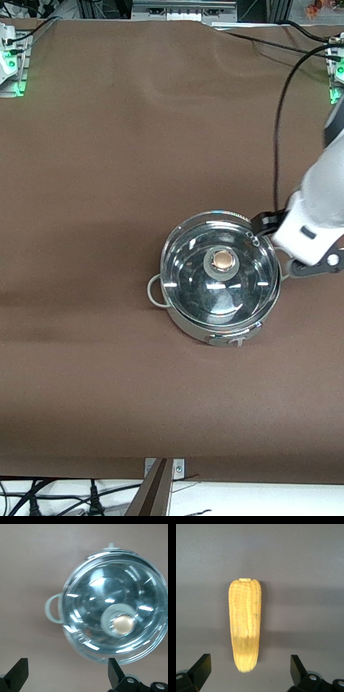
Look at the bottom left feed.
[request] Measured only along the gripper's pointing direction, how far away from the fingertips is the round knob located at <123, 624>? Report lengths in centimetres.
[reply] About 8.1 centimetres.
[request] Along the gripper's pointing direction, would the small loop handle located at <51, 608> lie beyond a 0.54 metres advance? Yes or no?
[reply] No.
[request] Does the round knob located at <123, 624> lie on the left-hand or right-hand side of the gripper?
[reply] I'm going with right.
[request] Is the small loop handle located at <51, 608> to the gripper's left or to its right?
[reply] Pretty sure it's left.
